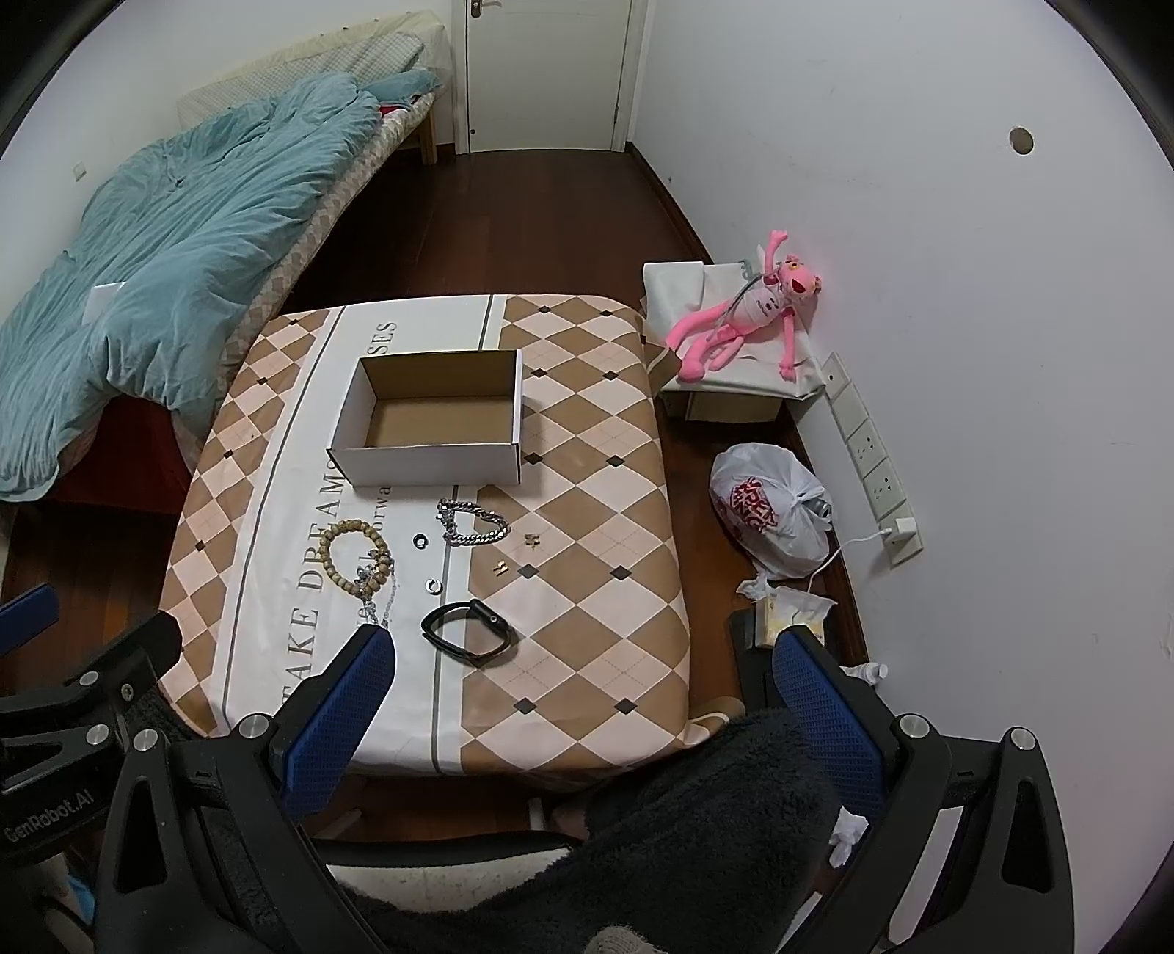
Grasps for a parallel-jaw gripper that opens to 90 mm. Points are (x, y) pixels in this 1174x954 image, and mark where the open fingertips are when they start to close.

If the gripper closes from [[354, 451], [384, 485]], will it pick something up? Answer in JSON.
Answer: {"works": false, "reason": "finger_hits_object"}

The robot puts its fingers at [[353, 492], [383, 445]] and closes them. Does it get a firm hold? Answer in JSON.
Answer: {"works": true}

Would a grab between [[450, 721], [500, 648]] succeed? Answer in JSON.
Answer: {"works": false, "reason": "finger_hits_object"}

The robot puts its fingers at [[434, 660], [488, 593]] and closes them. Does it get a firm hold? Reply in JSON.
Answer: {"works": true}

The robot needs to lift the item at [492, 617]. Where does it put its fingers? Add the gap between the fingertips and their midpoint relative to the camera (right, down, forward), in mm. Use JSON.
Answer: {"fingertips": [[445, 666], [489, 594]], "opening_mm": 75, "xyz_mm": [-100, 113, 370]}

